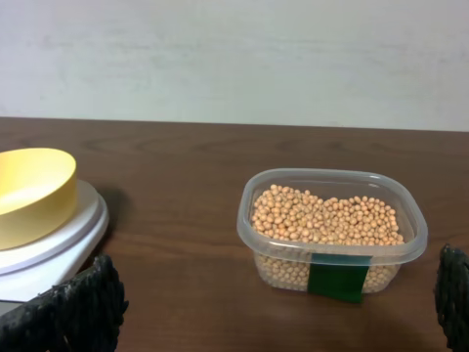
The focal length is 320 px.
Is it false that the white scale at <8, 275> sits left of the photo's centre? no
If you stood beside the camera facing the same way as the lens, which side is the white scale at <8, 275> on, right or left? left
